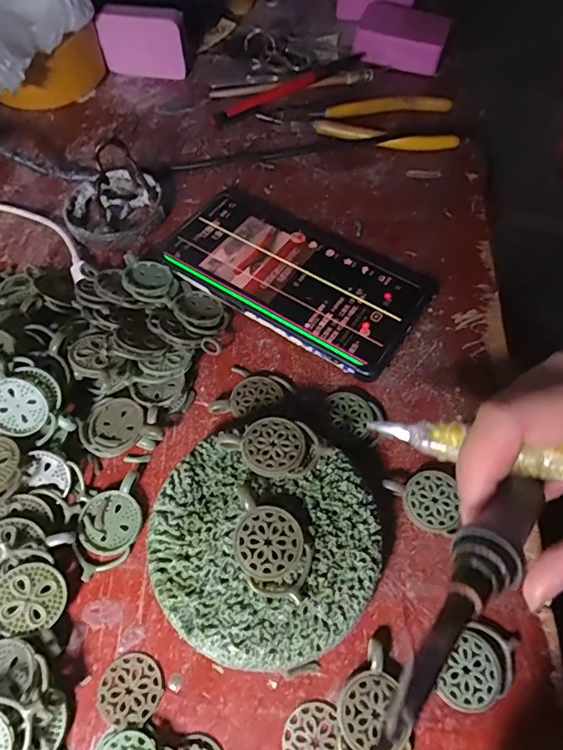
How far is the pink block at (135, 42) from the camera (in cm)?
40.1
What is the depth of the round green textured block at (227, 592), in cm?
21.1
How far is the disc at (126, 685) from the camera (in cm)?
19.7
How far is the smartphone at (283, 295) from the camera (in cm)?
30.0
